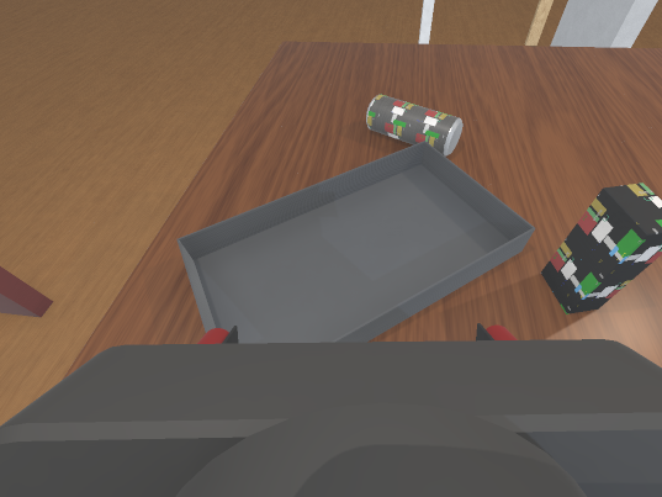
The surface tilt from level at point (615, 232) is 90 deg.
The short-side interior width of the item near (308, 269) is 17.8 cm.
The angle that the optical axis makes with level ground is 52 deg.
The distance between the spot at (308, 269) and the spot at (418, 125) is 25.5 cm.
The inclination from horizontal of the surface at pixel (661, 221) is 0 deg.
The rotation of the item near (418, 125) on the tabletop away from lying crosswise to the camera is 37 deg.
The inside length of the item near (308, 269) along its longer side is 31.8 cm.
